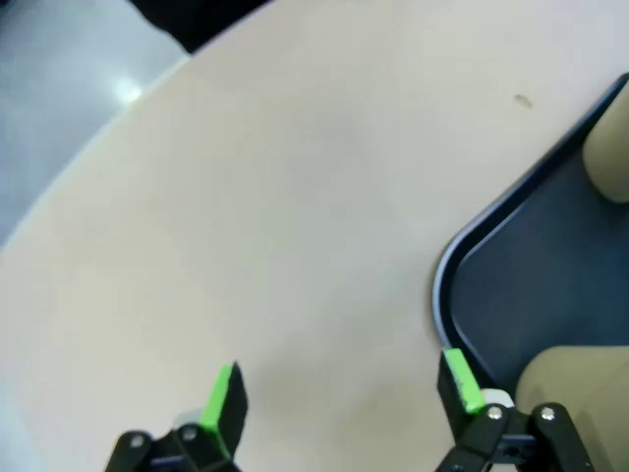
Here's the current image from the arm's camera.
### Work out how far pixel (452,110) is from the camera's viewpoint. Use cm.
The depth is 24.9 centimetres.

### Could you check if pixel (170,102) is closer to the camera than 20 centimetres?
no

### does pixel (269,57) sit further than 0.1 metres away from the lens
yes

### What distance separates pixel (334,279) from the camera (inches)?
Around 9.6 inches.

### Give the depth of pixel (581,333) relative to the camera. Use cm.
Around 20.0 centimetres.

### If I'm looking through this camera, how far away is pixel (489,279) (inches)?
Pixel (489,279) sits about 8.7 inches away.

